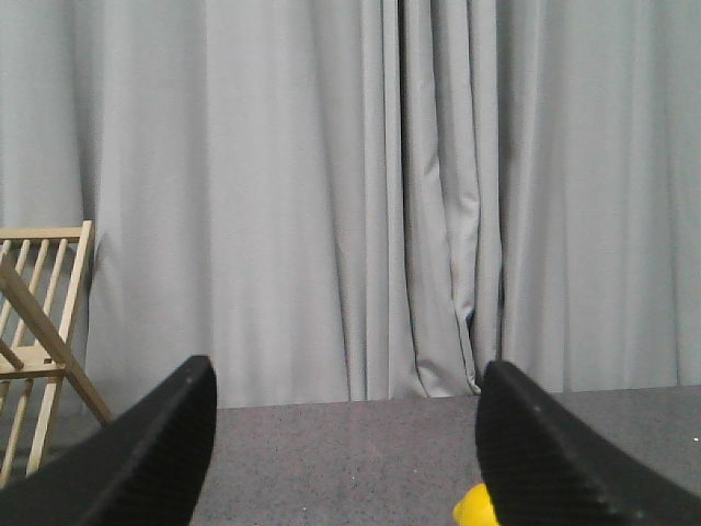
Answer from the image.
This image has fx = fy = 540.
Measured from the fingertips, the lemon near x=475, y=503 is 38.0 cm away.
